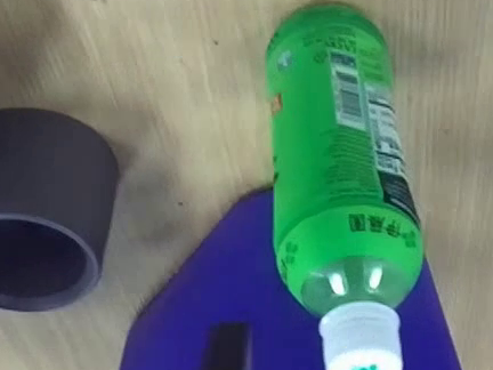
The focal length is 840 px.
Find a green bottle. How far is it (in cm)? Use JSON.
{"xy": [346, 220], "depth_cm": 33.9}
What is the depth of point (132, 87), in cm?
46.9
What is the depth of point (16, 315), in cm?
61.9
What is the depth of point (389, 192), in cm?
35.2
